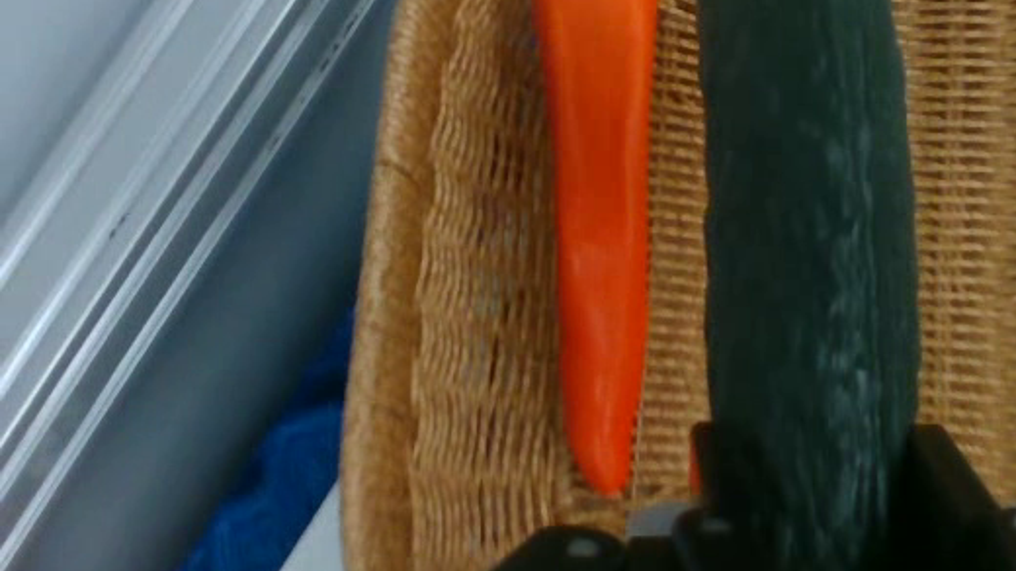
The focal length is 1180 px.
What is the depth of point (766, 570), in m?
0.120
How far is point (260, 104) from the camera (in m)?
0.469
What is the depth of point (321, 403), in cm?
62.4
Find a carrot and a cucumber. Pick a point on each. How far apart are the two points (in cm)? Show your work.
Carrot: pixel (596, 159), depth: about 34.5 cm
Cucumber: pixel (811, 198), depth: about 16.1 cm
Gap in the image plane: about 4.1 cm
Depth gap = 34.5 - 16.1 = 18.4 cm
Total distance = sqrt(gap in the image plane^2 + depth gap^2) = sqrt(4.1^2 + 18.4^2) = 18.9 cm
